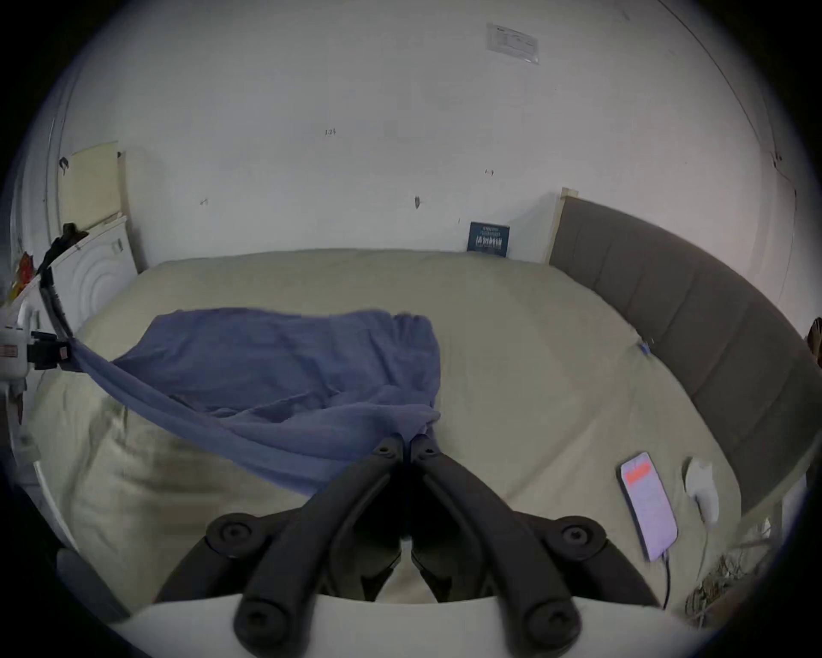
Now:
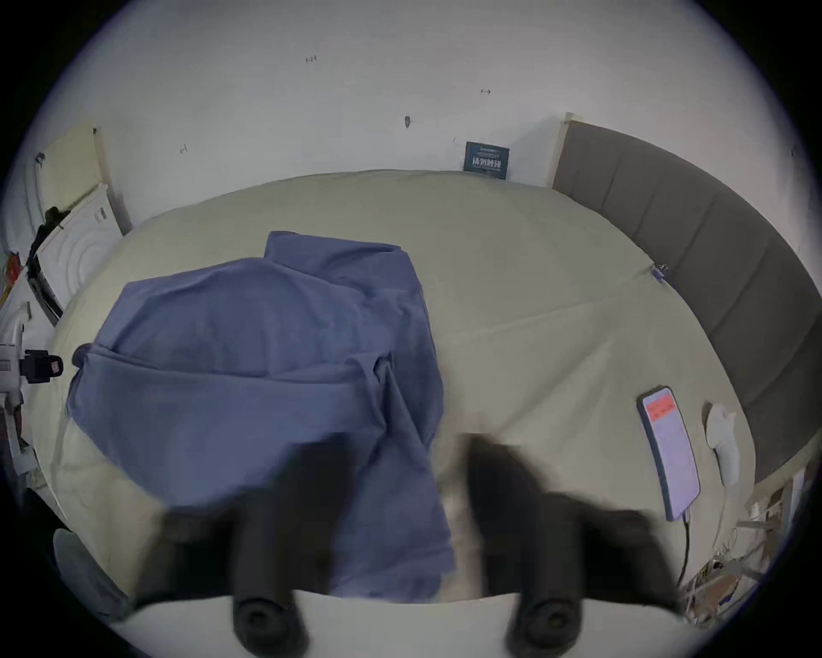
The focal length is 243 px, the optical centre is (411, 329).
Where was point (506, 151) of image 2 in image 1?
[507, 229]
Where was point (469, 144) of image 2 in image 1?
[473, 224]
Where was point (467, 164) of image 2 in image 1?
[470, 244]
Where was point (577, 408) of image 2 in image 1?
[564, 481]
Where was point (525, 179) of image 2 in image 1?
[524, 256]
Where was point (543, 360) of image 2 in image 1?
[537, 445]
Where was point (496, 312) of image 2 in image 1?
[500, 406]
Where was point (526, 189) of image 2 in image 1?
[525, 268]
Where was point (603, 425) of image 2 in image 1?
[587, 492]
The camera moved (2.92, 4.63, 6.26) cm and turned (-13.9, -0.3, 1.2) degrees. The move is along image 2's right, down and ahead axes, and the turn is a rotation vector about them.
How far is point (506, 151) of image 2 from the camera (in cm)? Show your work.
Match in image 1: (507, 229)
Lens distortion: too large to triangulate
Depth by eye ≈ 72.9 cm
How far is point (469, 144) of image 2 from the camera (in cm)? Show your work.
Match in image 1: (473, 224)
Lens distortion: too large to triangulate
Depth by eye ≈ 72.0 cm
